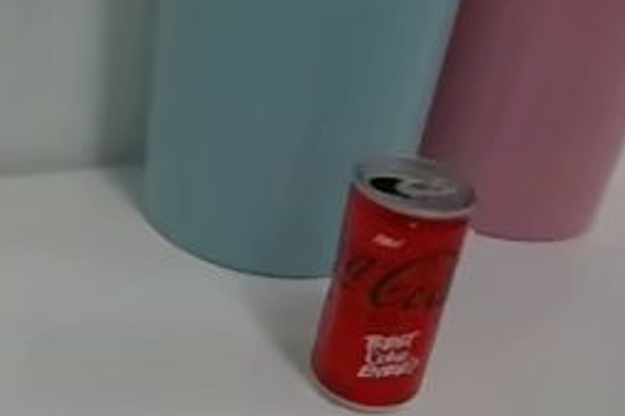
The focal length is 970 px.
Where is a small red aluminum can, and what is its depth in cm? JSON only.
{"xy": [399, 252], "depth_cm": 38.7}
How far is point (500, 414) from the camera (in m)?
0.439
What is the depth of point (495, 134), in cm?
56.7
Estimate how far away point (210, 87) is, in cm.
47.5
